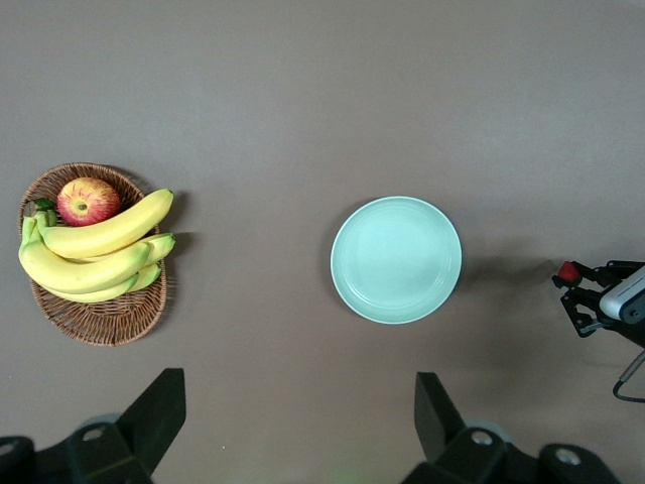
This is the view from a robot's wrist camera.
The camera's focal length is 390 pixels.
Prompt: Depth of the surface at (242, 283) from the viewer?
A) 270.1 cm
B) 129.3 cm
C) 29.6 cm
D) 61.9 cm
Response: D) 61.9 cm

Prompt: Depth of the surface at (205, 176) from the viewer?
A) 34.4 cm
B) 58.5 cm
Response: B) 58.5 cm

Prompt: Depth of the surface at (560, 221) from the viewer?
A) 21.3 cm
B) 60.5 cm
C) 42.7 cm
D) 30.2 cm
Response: B) 60.5 cm

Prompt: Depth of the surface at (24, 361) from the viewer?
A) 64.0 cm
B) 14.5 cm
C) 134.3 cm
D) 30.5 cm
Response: A) 64.0 cm

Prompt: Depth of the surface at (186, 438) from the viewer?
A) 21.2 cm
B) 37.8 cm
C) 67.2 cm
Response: C) 67.2 cm

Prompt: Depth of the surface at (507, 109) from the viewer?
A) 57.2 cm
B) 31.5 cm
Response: A) 57.2 cm

